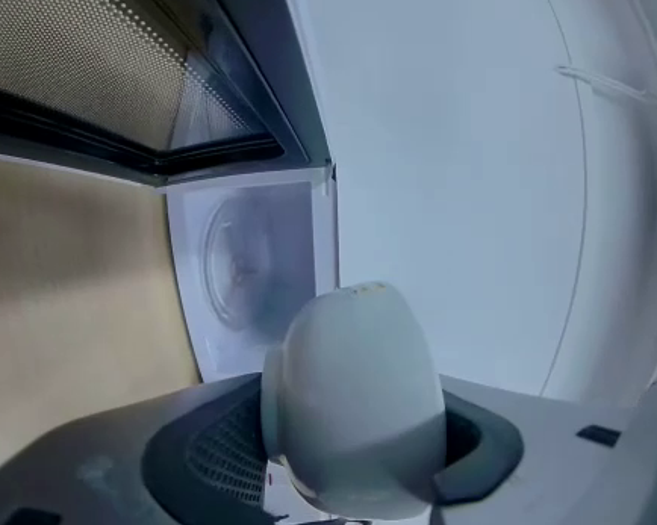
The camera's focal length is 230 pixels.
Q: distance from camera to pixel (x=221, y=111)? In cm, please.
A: 12.2 centimeters
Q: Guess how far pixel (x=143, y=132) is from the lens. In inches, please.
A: 5.2 inches
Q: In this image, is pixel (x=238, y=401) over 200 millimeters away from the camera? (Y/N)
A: N
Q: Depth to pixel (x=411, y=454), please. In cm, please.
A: 6.6 centimeters
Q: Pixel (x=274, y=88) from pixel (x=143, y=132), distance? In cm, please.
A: 12.1 centimeters
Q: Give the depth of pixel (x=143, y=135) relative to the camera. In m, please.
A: 0.136 meters
